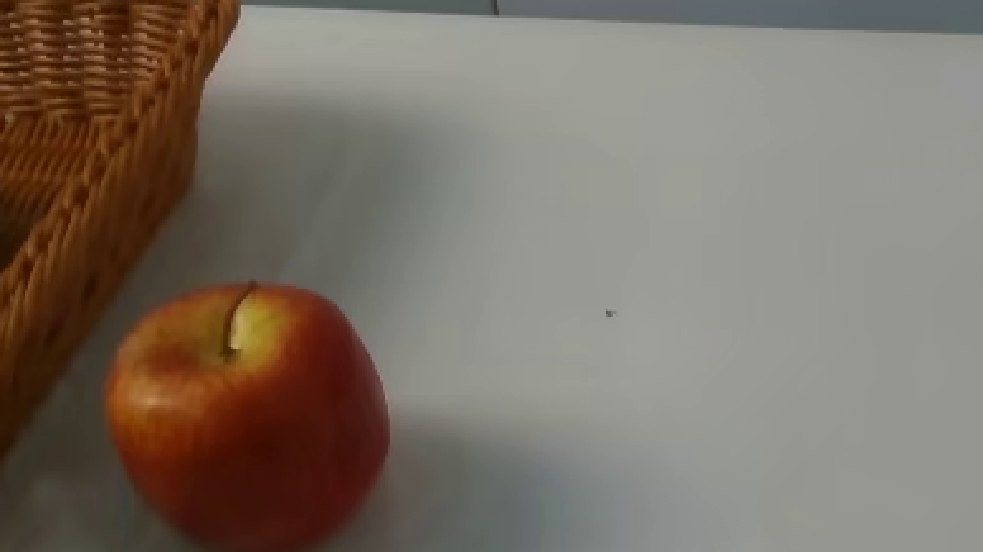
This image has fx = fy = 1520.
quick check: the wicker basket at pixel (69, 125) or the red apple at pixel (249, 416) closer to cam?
red apple

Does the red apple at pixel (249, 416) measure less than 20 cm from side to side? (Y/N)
Y

